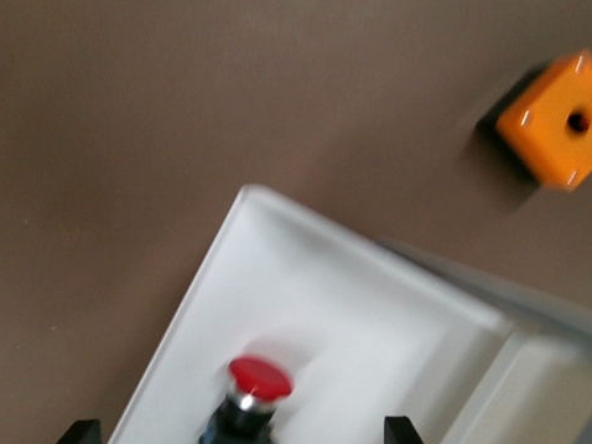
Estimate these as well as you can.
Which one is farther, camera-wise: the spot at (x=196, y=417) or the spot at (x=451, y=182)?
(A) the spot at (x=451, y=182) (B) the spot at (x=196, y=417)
(A)
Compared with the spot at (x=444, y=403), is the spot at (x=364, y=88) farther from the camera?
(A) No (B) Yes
(B)
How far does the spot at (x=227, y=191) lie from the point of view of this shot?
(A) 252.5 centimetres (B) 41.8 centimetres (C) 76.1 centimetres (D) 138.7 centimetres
(B)
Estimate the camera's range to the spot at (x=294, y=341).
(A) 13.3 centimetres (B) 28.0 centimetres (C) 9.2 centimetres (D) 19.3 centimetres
(B)
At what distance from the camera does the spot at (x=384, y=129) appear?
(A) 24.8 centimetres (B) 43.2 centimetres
(B)
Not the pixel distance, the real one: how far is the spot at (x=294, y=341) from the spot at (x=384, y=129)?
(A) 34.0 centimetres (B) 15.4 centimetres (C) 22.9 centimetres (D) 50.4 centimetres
(C)
